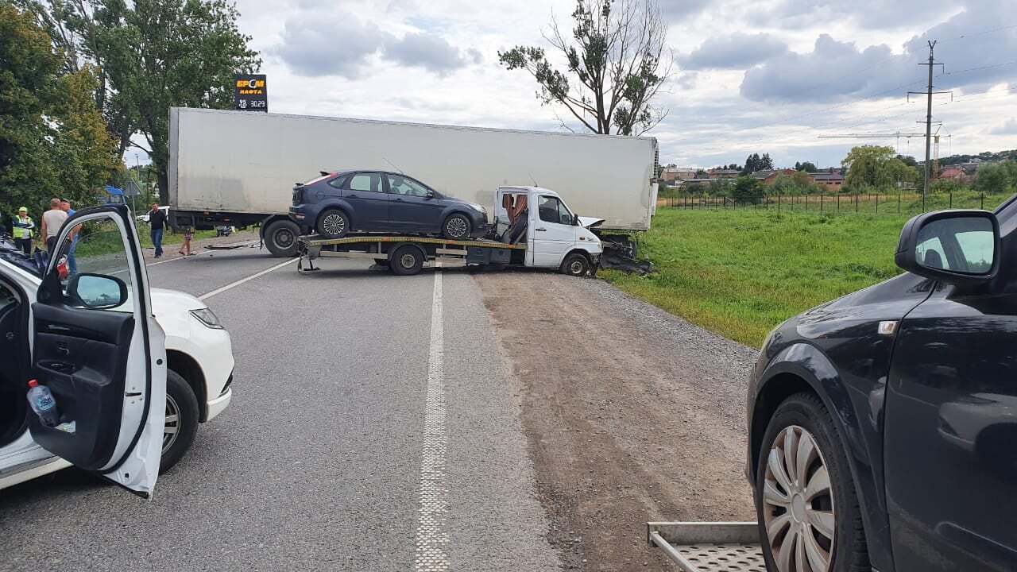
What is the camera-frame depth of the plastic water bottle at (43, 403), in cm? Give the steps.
Opposite edges: (32, 379), (53, 427)
Physical span across the view ≈ 25.6 cm
Span in the image = sqrt((53 - 32)^2 + (427 - 379)^2) = 52 px
Focal length ≈ 830 px
Depth = focal length * physical span / span in the image = 830 * 25.6 / 52 = 408.6 cm
